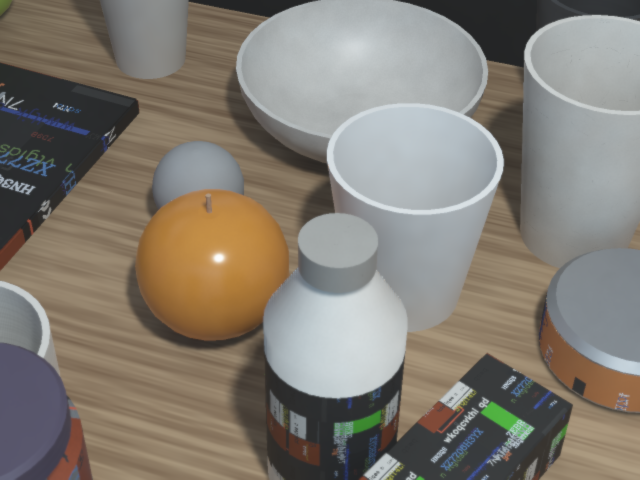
i need the depth for the cup at column 417, row 177
(in millimetres)
Answer: Roughly 600mm.
i need the depth for pixel column 632, row 205
(in millimetres)
Answer: Roughly 589mm.
i need the depth for the bowl at column 354, row 67
(in millimetres)
Answer: Roughly 743mm.
i need the depth for pixel column 173, row 379
(in millimetres)
Answer: Roughly 565mm.
i need the depth for the bottle at column 333, row 356
(in millimetres)
Answer: Roughly 438mm.
i need the depth for pixel column 296, row 395
(in millimetres)
Answer: Roughly 455mm.
